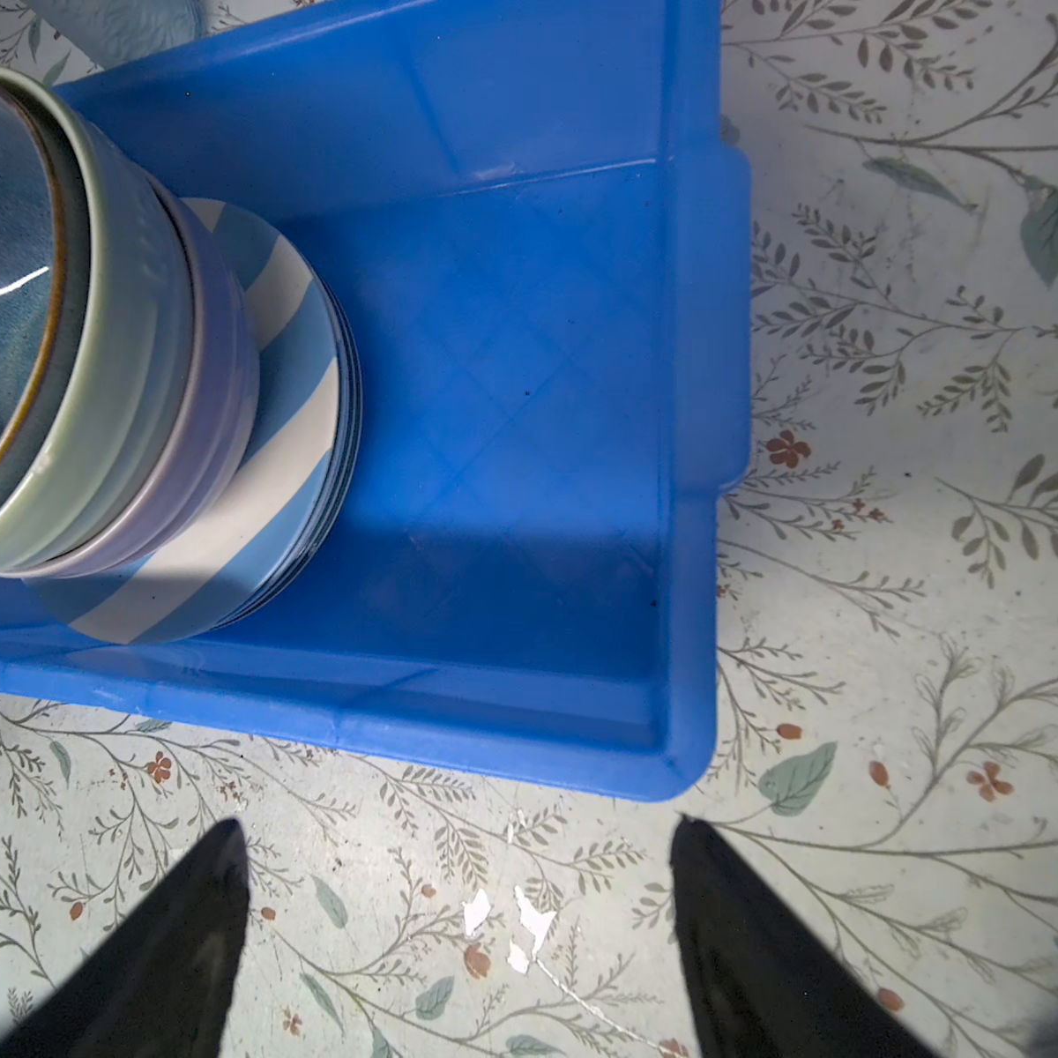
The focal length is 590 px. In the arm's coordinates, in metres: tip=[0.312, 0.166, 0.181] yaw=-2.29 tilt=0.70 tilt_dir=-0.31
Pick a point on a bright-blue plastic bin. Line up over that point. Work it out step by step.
Bright-blue plastic bin: pixel (486, 160)
Where the gripper would land: (542, 758)
Error right in the picture ≈ -0.032 m
Error up in the picture ≈ 0.228 m
Picture right, in the arm's axes = (cos(yaw), sin(yaw)) = (cos(-2.29), sin(-2.29)) = (-0.659, -0.752)
Picture up, in the arm's axes = (-sin(yaw), cos(yaw)) = (0.752, -0.659)
Move = error right * picture right + error up * picture up = -0.032 * (-0.659, -0.752) + 0.228 * (0.752, -0.659) = (0.193, -0.126) m
Target = tip + move = (0.312, 0.166) + (0.193, -0.126) = (0.505, 0.040) m
Length of the move = sqrt(0.193^2 + (-0.126)^2) = 0.230 m
Lined up already (within 0.02 m)? 0.230 >= 0.02, so no
